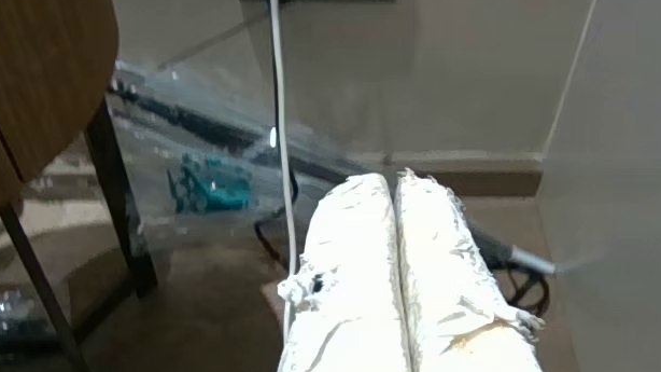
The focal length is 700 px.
How far is it from the surface at 275,190 over to the surface at 323,59 (cm)?
Answer:
About 16.4 cm apart.
How far away from the viewer does the surface at 182,70 sit (cm)?
Answer:
Around 83.8 cm.
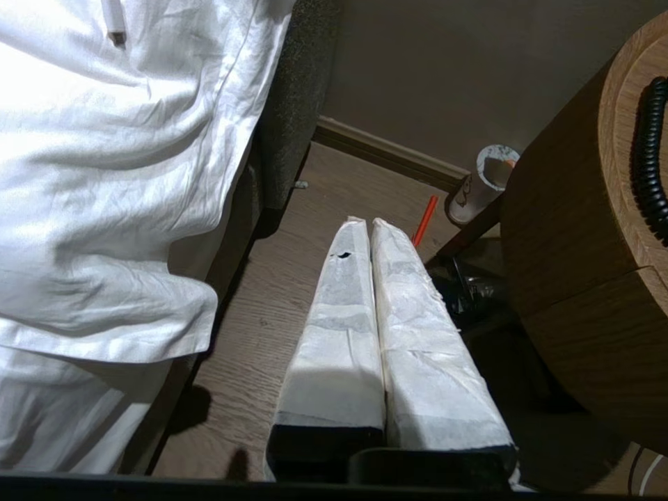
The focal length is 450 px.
How far is it from the surface at 255,37 over to the surface at 442,105 (cm)?
Answer:
About 56.3 cm apart.
How far away from the viewer does the surface at 255,37 sit (cm)?
Answer:
Around 34.7 cm.
